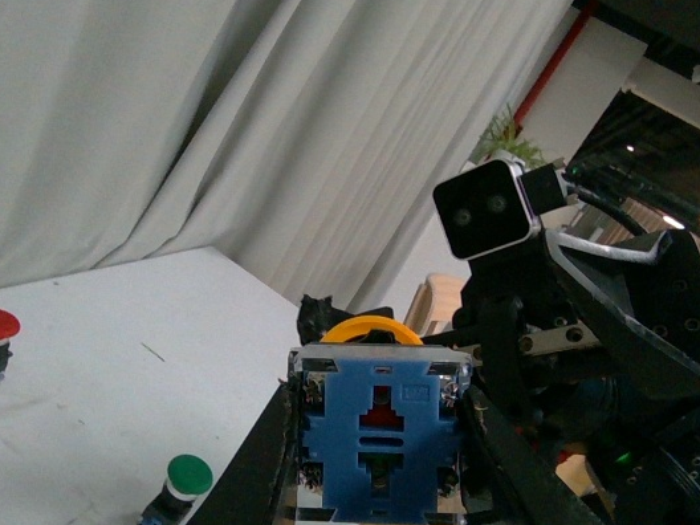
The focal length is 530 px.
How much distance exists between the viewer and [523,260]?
226 mm

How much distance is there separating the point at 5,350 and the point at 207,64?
1.324 feet

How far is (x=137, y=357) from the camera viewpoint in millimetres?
627

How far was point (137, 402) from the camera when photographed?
55.8 cm

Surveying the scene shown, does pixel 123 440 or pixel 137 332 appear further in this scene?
pixel 137 332

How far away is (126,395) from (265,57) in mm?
456

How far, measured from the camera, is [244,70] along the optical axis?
0.683 metres

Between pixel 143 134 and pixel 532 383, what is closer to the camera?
pixel 532 383

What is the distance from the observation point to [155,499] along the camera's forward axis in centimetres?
41.8

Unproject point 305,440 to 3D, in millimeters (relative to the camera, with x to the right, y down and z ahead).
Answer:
(-8, 32, 93)

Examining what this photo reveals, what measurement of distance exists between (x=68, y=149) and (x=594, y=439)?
531 millimetres

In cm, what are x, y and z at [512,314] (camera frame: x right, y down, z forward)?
(6.3, 2.1, 20.9)

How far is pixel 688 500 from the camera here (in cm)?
23.3

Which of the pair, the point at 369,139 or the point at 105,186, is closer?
the point at 105,186

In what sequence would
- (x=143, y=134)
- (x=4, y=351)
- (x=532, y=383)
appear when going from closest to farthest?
(x=532, y=383), (x=4, y=351), (x=143, y=134)

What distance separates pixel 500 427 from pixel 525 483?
0.013 metres

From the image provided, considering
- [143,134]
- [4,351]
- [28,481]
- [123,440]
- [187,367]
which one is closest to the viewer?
[28,481]

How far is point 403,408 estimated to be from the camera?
0.300 ft

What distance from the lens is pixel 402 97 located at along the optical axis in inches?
45.95

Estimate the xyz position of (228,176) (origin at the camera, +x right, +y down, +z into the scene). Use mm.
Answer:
(-192, -135, 831)

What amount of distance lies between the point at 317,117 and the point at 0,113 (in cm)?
57.3

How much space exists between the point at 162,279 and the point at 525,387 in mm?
732

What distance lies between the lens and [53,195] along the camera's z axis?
1.816ft
